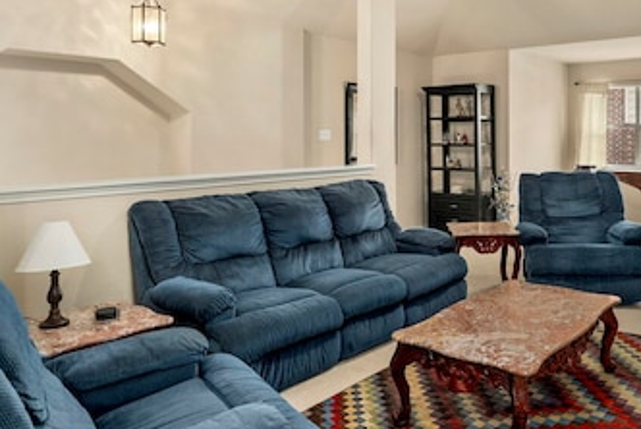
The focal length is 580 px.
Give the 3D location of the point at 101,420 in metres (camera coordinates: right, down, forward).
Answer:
(-0.65, 0.62, 2.07)

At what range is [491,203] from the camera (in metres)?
6.44

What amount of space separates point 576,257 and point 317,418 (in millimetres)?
2178

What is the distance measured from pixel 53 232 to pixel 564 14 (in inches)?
192

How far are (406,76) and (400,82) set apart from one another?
14cm

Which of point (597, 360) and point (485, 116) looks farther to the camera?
point (485, 116)

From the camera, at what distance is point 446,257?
388cm

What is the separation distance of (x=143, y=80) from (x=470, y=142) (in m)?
3.45

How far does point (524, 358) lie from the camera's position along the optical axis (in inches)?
88.1

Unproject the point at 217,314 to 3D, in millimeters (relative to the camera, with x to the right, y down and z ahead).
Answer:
(-429, 424, 2778)

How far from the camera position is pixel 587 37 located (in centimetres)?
556

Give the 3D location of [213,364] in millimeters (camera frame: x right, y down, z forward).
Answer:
(-371, 539, 2350)

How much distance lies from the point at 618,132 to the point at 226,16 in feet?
17.0

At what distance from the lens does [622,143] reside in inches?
278

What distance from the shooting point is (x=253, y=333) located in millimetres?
2826

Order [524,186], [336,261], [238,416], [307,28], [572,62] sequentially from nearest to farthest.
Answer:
1. [238,416]
2. [336,261]
3. [524,186]
4. [307,28]
5. [572,62]

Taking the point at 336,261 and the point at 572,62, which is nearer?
the point at 336,261

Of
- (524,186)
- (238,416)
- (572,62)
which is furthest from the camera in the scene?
(572,62)

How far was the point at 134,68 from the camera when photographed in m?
4.91

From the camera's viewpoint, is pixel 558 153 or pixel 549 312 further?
pixel 558 153

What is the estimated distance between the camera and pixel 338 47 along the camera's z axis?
5.91 m

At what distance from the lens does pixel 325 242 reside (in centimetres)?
381

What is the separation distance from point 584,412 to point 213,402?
1605 mm
